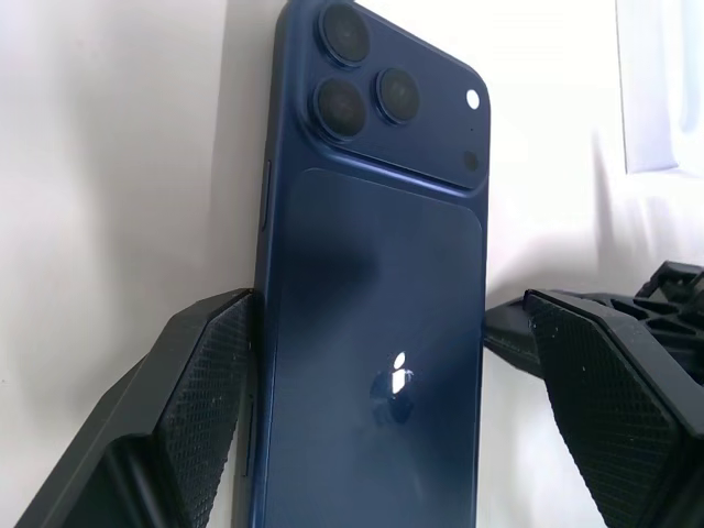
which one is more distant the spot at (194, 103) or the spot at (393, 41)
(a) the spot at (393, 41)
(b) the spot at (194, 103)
(a) the spot at (393, 41)
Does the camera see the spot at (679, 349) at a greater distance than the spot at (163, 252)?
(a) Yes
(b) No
(a) Yes
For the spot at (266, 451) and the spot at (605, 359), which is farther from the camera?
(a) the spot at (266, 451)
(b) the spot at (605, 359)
(a) the spot at (266, 451)
